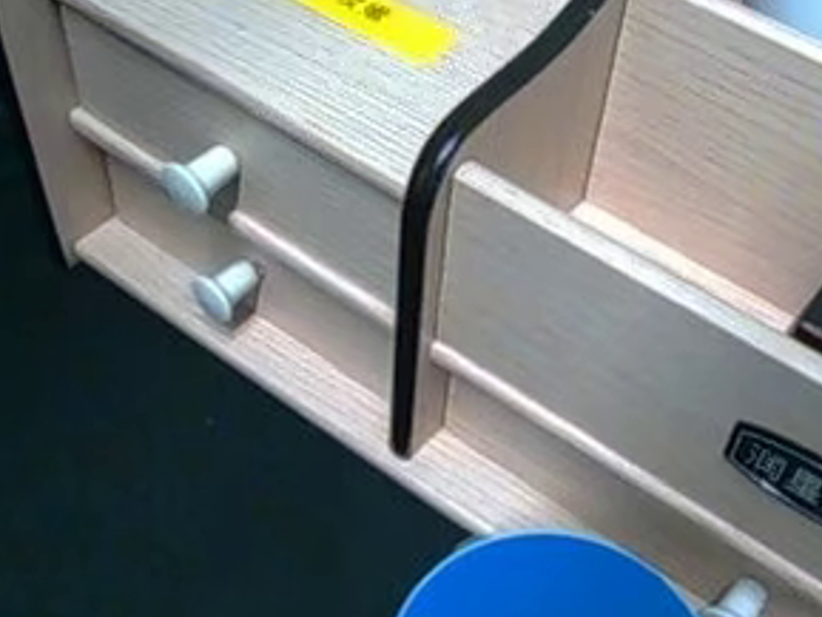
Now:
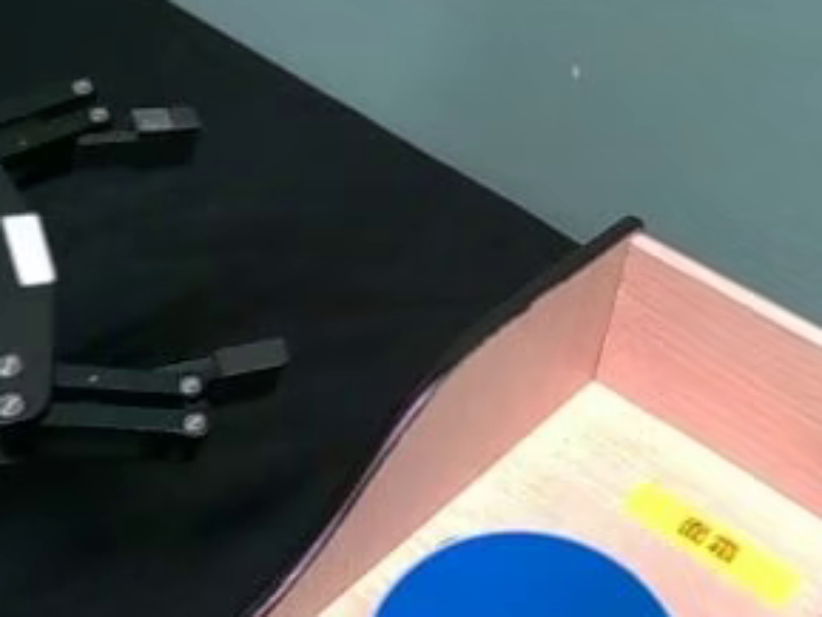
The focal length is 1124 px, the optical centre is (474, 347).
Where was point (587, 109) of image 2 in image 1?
out of view
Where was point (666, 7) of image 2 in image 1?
out of view
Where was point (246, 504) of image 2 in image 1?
out of view
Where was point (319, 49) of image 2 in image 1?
out of view
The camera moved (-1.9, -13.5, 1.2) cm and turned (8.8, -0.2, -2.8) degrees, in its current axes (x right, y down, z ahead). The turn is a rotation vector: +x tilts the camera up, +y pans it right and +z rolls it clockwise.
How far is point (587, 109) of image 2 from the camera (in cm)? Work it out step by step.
Same point in image 1: out of view, so can't triangulate
Depth ≈ 51.2 cm
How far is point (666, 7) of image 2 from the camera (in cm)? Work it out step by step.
Same point in image 1: out of view, so can't triangulate
Depth ≈ 46.1 cm
